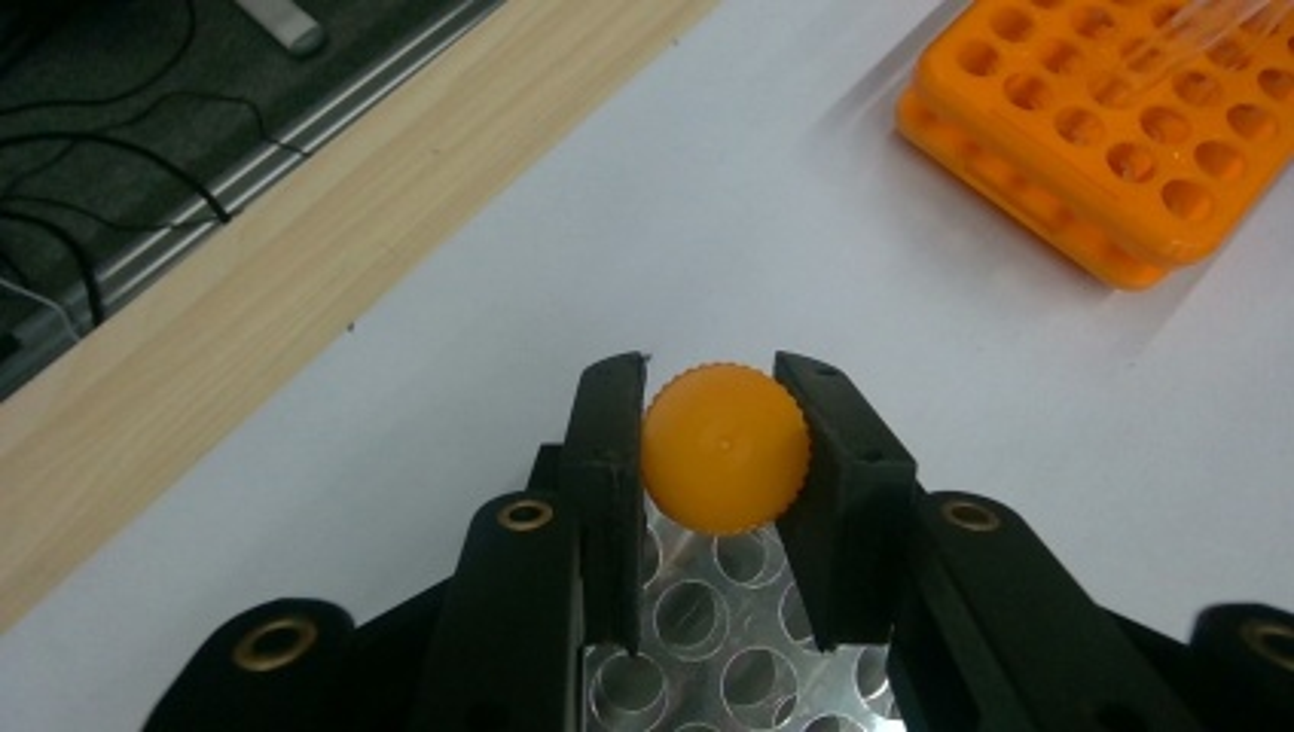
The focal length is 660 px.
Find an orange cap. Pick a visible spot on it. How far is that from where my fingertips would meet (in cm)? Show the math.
Where the fingertips would meet: at (707, 404), depth ~ 11.2 cm
Orange cap: at (724, 431), depth ~ 8.2 cm
Forward = object depth - fingertip depth = 8.2 - 11.2 = -3.0 cm
Right of the fingertips ~ -0.1 cm
Down from the fingertips ~ 0.2 cm
Distance = sqrt(forward**2 + right**2 + down**2) = sqrt((-3.0)**2 + (-0.1)**2 + 0.2**2) = 3.0 cm
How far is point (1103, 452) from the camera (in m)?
0.252
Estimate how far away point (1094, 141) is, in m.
0.239
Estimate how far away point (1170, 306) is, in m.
0.269
